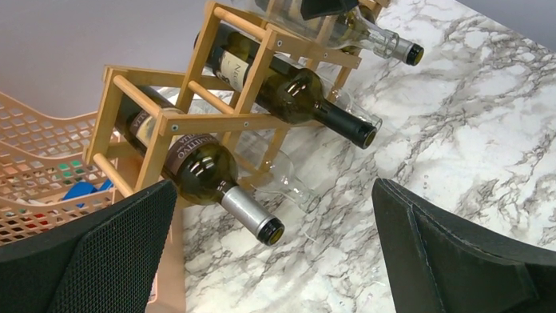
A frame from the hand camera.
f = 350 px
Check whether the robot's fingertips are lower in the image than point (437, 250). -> no
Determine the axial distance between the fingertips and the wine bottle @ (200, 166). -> 14.0 cm
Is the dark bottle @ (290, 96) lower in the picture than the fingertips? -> no
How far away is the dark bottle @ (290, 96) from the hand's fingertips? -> 28.4 cm
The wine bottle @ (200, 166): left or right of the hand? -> left
